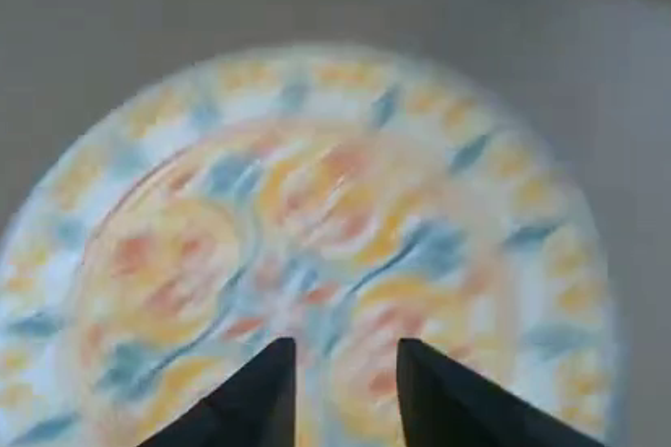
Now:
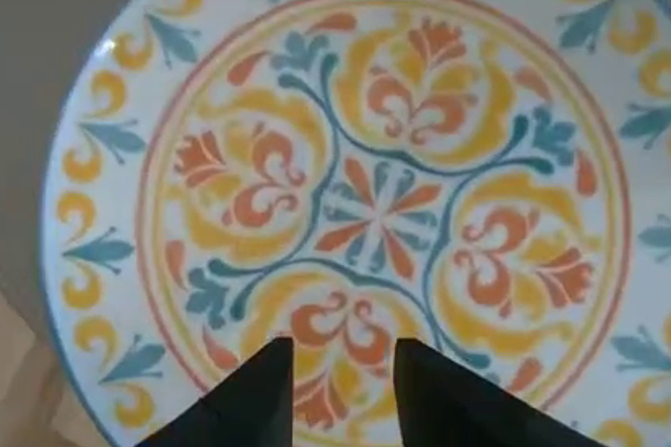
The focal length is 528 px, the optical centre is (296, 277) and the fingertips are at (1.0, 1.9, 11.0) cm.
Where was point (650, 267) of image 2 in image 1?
[536, 365]
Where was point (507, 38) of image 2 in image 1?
[404, 164]
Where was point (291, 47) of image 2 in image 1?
[224, 164]
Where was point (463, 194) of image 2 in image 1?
[358, 293]
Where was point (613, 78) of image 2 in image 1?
[494, 198]
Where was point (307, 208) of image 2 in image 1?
[220, 300]
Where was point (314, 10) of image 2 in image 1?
[246, 135]
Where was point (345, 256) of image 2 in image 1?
[249, 343]
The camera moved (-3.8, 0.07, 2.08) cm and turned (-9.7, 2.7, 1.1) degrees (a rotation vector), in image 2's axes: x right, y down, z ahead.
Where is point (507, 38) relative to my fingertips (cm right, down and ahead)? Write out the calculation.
In image 1: (404, 164)
Lens distortion: small
Without the rotation = (404, 164) rotated by (9.7, -2.7, -1.1) degrees = (380, 66)
Disparity in x = 380 - 507 = -127 px
Pixels from centre = 380 - 296 = 84 px
Depth = (focal length * move right - pixels from centre * move ahead) / disparity = (528 * (-3.8) - 84 * 2.08) / (-127) = (-2006.4 - 174.72) / (-127) = -2181.12 / (-127) = 17.2 cm
Right of the camera = (x - centre x) * depth / focal length = (507 - 296) * 17.2 / 528 = 6.9 cm
Down from the camera = (y - centre y) * depth / focal length = (38 - 277) * 17.2 / 528 = -7.8 cm
From the fingertips = (right, down, depth) - fingertips = (6.9, -7.8, 17.2) - (1.0, 1.9, 11.0) = (5.9, -9.7, 6.2) cm
Is that point where the fingertips would close? no
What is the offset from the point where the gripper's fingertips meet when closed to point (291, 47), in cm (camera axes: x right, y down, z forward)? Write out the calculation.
In image 1: (224, 164)
Lens distortion: small
Without the rotation = (224, 164) rotated by (9.7, -2.7, -1.1) degrees = (191, 66)
Disparity in x = 191 - 291 = -100 px
Pixels from centre = 191 - 296 = -105 px
Depth = (focal length * move right - pixels from centre * move ahead) / disparity = (528 * (-3.8) - (-105) * 2.08) / (-100) = (-2006.4 - (-218.4)) / (-100) = -1788 / (-100) = 17.9 cm
Right of the camera = (x - centre x) * depth / focal length = (291 - 296) * 17.9 / 528 = -0.2 cm
Down from the camera = (y - centre y) * depth / focal length = (47 - 277) * 17.9 / 528 = -7.8 cm
From the fingertips = (right, down, depth) - fingertips = (-0.2, -7.8, 17.9) - (1.0, 1.9, 11.0) = (-1.2, -9.7, 6.9) cm
Is that point where the fingertips would close? no
